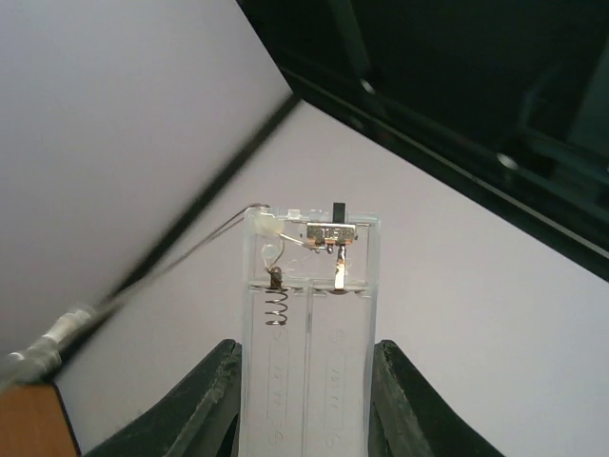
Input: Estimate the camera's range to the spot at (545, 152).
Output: around 8.7 ft
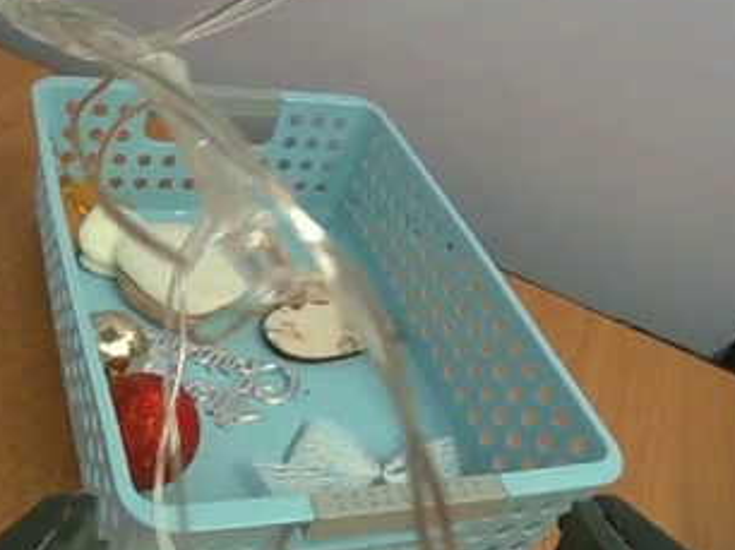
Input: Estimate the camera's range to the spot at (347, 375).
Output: around 1.7 ft
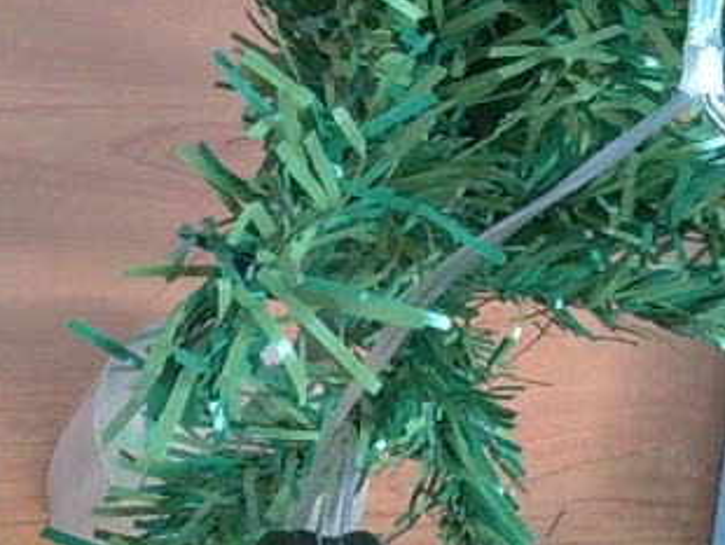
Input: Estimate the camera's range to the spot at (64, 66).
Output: around 1.4 ft
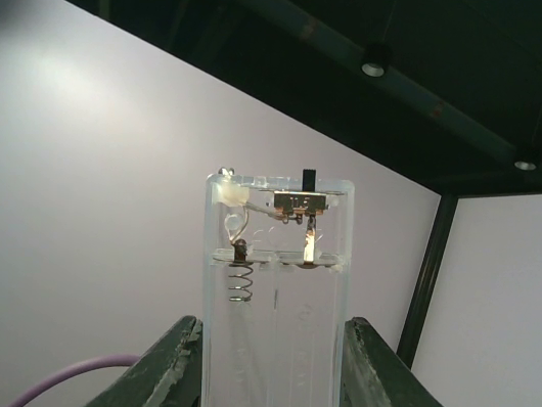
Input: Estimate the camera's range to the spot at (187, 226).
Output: around 2.4 ft
